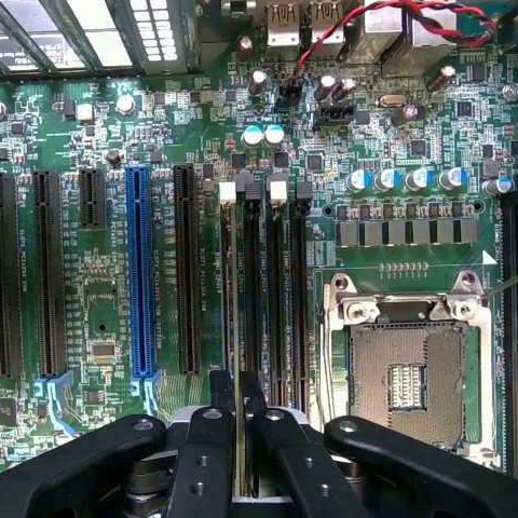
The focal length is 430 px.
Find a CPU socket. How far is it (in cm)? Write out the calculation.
Pixel: (407, 367)
Edge pixels: (319, 367), (492, 367)
Size in pixels = 492 − 319 = 173 px
Physical size ≈ 7.7 cm
Depth = focal length × physical size / size in pixels = 430 × 7.7 / 173 = 19.1 cm
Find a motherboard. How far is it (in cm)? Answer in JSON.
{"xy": [106, 314], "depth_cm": 19.2}
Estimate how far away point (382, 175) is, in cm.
18.1
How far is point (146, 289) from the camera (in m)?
0.183
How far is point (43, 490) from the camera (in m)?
0.077
